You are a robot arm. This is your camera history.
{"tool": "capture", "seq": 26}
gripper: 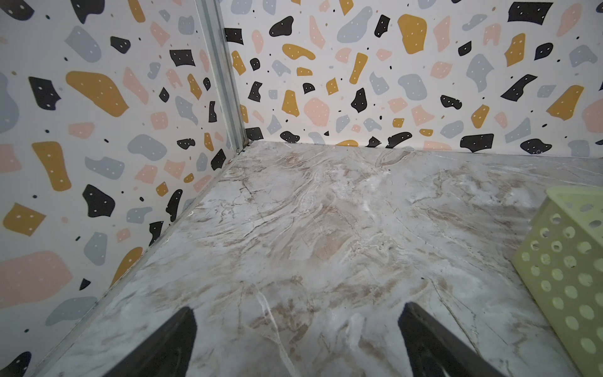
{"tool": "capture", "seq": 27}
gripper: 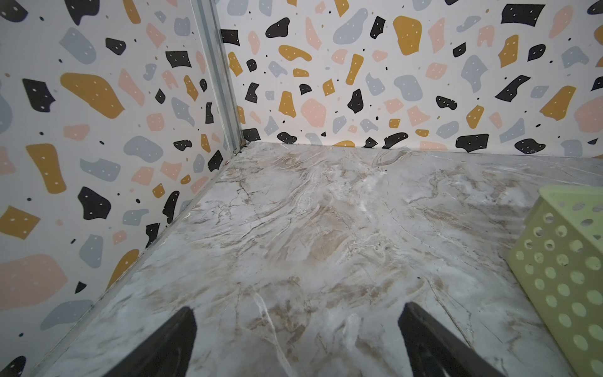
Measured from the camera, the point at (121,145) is 294 mm away.
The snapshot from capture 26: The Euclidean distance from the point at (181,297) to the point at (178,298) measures 3 mm.
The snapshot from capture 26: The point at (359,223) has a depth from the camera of 285 mm.
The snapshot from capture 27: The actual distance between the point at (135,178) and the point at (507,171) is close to 602 mm.
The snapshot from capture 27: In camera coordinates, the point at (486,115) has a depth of 406 mm.
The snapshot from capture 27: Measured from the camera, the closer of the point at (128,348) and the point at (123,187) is the point at (128,348).
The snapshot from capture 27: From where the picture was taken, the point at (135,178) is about 318 mm away.
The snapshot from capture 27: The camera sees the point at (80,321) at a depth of 260 mm.
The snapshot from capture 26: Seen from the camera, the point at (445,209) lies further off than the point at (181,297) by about 71 mm.
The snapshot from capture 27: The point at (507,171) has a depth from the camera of 356 mm.
